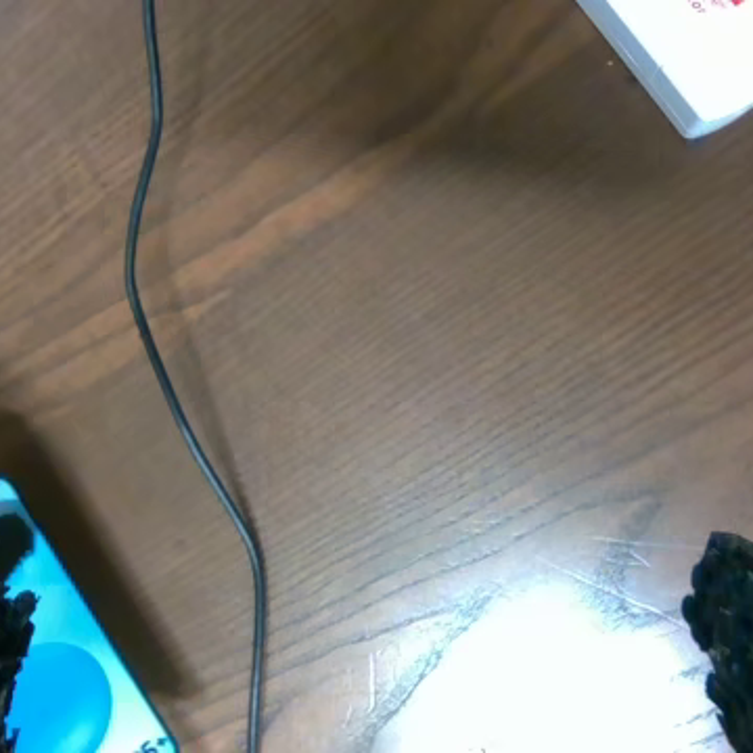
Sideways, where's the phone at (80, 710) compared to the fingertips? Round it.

Should be 11 centimetres left.

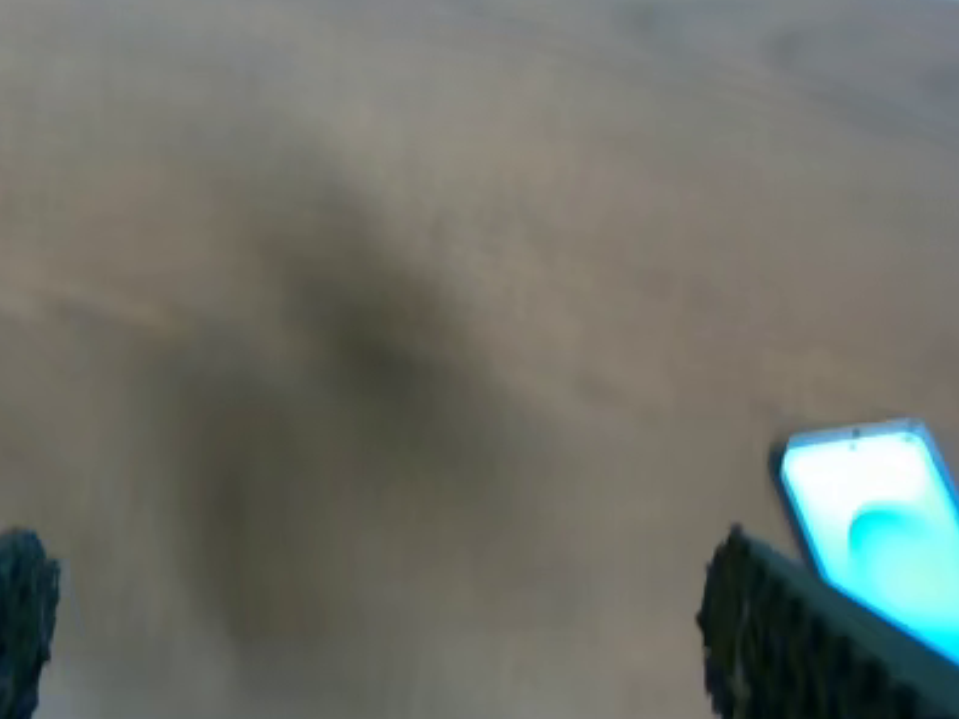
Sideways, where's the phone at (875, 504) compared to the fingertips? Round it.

Should be 20 centimetres right.

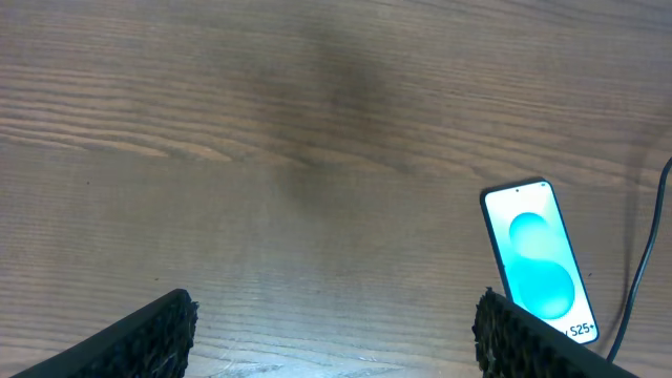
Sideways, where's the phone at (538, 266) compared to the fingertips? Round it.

Should be 19 centimetres right.

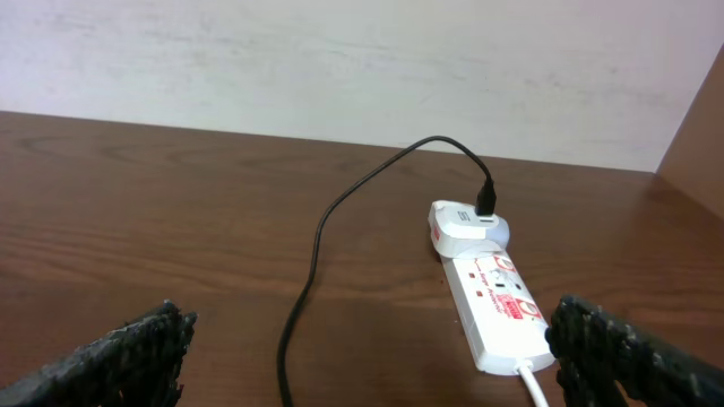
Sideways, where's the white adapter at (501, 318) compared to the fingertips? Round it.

Should be 11 centimetres right.

